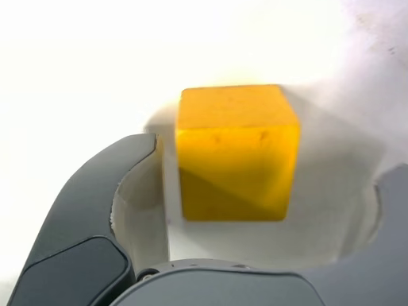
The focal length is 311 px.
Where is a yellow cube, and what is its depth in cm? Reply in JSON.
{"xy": [237, 153], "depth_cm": 9.9}
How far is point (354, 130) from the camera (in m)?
0.13
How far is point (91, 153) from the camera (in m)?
0.16
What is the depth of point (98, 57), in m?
0.13
